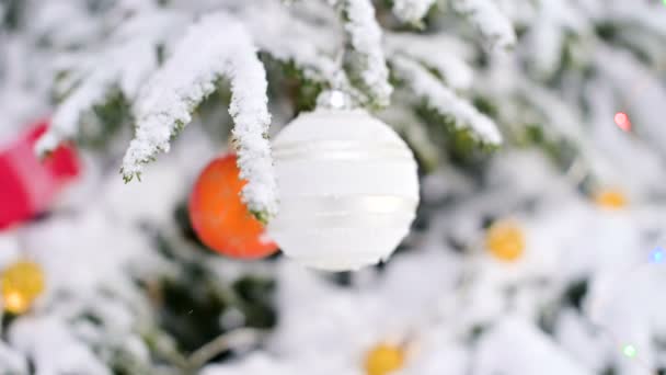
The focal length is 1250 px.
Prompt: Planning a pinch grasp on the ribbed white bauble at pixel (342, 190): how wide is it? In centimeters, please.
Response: 8.1 cm

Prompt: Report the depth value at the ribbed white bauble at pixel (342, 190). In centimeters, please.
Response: 62.9 cm

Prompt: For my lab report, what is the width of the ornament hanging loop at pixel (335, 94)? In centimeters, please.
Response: 1.7 cm

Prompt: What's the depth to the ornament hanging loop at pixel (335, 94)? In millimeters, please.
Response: 666 mm

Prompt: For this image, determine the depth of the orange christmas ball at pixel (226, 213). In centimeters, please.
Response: 70.7 cm

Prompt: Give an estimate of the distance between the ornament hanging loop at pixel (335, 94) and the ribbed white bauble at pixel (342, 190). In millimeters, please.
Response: 63 mm

